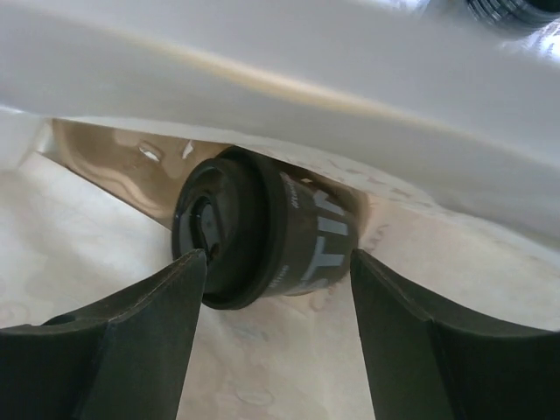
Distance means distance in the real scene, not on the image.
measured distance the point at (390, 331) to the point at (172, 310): 6.5 centimeters
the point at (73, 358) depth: 5.6 centimeters
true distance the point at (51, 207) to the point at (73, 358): 22.3 centimeters
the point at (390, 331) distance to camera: 9.6 centimeters
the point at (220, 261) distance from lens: 17.5 centimeters
